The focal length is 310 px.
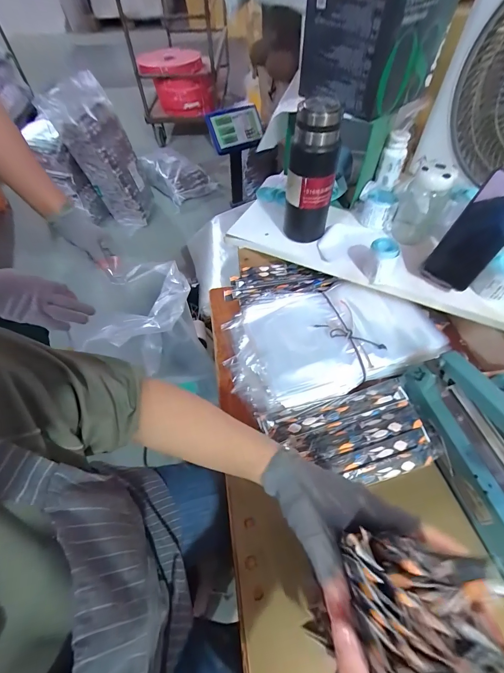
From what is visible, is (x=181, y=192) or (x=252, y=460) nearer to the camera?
(x=252, y=460)

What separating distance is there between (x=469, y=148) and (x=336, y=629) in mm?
783

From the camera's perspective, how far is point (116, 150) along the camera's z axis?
1.56m

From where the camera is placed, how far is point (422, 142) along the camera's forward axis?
65.8 centimetres

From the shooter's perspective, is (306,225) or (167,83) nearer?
(306,225)

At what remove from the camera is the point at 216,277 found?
108.2 centimetres

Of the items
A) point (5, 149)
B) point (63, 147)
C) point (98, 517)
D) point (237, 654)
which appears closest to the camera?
point (98, 517)

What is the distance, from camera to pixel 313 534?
242 millimetres

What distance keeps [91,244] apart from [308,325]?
1.597 feet

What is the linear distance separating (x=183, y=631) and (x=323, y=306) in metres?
0.54

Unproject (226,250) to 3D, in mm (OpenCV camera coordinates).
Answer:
(-86, -286, 1066)

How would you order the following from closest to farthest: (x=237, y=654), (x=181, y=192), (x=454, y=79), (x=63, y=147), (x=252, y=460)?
(x=252, y=460) → (x=237, y=654) → (x=454, y=79) → (x=63, y=147) → (x=181, y=192)

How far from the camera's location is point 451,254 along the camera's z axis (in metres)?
0.51

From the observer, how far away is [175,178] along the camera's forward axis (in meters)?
1.77

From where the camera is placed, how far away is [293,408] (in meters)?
0.52

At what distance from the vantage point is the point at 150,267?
0.74 m

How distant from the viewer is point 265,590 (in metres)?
0.39

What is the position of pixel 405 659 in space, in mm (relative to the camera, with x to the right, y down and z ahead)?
(94, 199, 179)

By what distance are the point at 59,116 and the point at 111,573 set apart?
1.65m

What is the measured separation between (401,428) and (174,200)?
1.72 meters

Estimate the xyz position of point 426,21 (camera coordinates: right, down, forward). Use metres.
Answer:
(0.261, -0.467, 0.490)

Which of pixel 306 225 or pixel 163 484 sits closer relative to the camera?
pixel 163 484

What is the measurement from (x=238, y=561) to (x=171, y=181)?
73.53 inches
